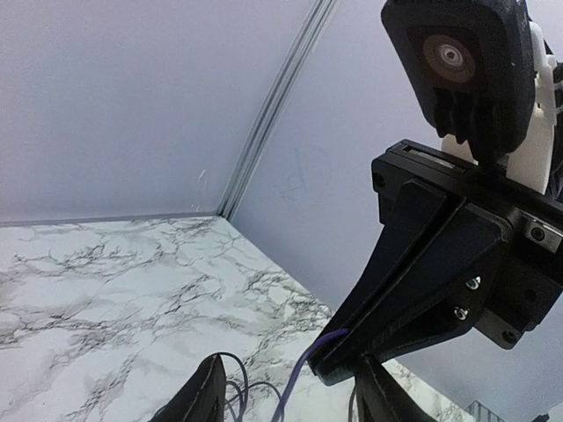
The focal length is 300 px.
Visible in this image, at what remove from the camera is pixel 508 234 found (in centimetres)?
8.1

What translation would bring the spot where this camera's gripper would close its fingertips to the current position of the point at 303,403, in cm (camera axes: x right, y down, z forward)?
(2.0, 17.8, 22.4)

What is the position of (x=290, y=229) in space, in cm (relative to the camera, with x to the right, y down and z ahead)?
(0.8, 2.7, 66.0)

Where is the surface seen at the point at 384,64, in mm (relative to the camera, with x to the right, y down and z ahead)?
(196, -305, 519)

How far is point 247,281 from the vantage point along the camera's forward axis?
0.508m

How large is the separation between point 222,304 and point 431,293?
383 mm

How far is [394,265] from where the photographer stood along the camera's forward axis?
0.322ft

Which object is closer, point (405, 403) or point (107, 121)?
point (405, 403)

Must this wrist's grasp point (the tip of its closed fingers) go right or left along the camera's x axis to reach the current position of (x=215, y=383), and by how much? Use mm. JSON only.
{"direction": "left", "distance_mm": 23}

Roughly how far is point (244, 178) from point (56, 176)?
0.432 m

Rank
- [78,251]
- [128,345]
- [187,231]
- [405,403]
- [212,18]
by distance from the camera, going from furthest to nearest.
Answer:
[187,231], [212,18], [78,251], [128,345], [405,403]

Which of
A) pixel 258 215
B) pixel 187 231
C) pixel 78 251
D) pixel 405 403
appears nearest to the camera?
pixel 405 403

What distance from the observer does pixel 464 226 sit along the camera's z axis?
90 mm

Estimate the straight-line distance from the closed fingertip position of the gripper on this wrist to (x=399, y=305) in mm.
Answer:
44

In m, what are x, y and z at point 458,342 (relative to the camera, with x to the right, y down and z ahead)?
(0.320, 0.234, 0.457)

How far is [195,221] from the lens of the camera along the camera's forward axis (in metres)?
0.611

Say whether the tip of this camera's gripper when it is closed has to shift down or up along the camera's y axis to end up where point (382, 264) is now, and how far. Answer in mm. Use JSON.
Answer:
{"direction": "up", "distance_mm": 36}

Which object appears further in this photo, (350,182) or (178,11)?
(350,182)

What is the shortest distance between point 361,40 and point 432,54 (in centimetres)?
59.5

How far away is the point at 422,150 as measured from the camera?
0.132 meters

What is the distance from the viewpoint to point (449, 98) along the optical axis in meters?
0.071

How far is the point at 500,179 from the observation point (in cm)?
10.3

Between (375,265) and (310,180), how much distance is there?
1.743 feet

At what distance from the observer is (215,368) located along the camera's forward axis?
0.274 ft

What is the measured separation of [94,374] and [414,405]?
0.304m

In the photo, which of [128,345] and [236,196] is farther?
[236,196]

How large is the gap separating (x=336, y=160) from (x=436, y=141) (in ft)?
0.673
